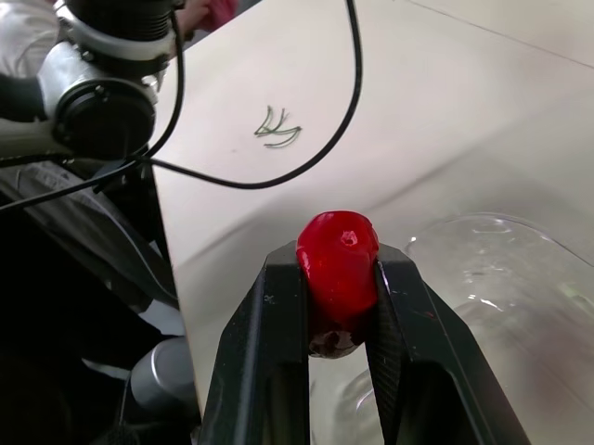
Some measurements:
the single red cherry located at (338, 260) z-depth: 0.074 metres.
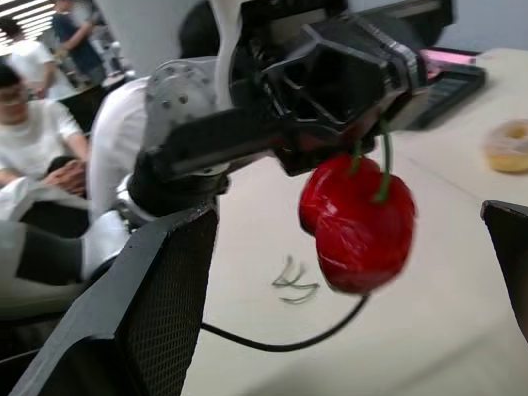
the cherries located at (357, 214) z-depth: 0.094 metres.
